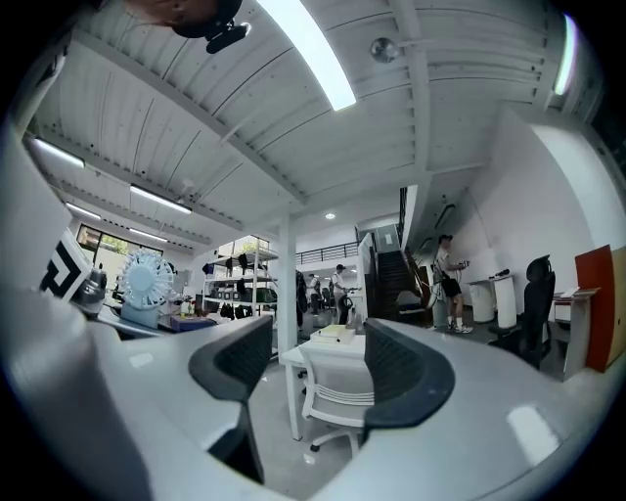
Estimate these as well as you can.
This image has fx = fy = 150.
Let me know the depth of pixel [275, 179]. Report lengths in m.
1.977

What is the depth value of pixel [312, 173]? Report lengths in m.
2.127

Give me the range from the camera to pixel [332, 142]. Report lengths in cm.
161.1

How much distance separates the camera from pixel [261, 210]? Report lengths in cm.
304.7

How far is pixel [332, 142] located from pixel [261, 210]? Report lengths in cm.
207.1

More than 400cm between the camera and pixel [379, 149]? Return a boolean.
False

